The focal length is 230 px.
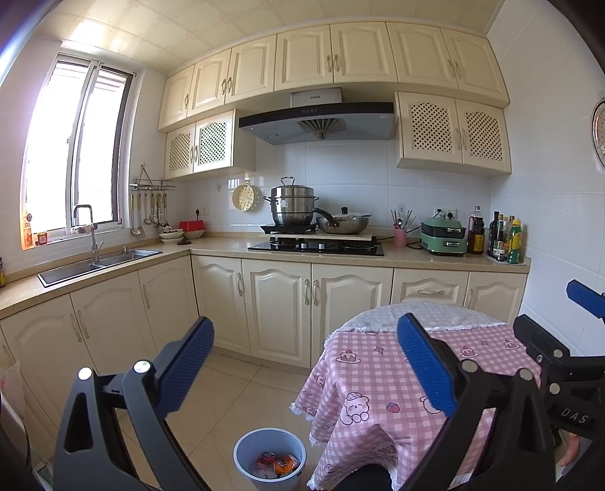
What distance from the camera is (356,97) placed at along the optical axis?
122.8 cm

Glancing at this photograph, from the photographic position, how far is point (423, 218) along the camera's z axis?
1471 mm

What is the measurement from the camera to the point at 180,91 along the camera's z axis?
1.400m

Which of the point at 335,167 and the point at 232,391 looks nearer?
the point at 232,391

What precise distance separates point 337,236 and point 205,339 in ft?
3.803

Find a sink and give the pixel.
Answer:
(102, 262)

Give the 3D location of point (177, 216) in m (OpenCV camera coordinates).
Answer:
(-1.169, -0.329, 1.900)

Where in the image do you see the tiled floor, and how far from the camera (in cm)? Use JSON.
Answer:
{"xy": [235, 397], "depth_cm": 112.2}

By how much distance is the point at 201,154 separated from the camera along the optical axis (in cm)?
155.8

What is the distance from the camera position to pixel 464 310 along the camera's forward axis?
0.641m

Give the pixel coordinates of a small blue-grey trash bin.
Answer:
(269, 455)

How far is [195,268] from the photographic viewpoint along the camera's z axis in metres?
1.417

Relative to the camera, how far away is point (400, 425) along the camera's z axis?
0.273m

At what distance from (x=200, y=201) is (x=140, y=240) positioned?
2.256 ft

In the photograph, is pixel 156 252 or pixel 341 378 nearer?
pixel 341 378

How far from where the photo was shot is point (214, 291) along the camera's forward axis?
1.401 m

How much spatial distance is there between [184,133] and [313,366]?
200.8 centimetres

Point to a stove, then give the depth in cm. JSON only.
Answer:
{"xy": [318, 247], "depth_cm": 127.8}

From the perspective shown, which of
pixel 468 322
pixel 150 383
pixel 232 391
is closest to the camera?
pixel 150 383

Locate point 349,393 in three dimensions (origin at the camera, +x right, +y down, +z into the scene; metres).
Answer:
(0.082, 0.259, 0.366)

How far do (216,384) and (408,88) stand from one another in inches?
84.40
